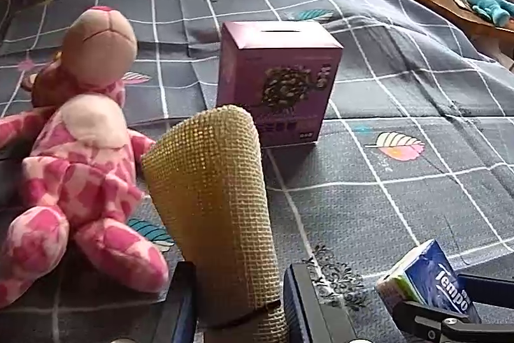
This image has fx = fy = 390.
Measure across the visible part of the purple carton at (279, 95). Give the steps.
Real size ≈ 12.5 cm
Opposite edges: (279, 21), (279, 145)
Size in pixels = 145 − 21 = 124 px
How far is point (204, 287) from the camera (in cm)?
11.1
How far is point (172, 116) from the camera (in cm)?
41.8
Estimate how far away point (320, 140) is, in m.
0.423
